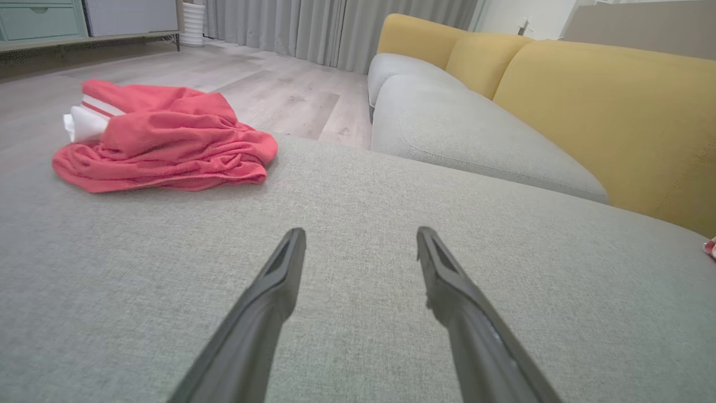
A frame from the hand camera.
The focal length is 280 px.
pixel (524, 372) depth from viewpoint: 5 cm
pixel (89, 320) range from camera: 15 cm
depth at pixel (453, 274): 8 cm
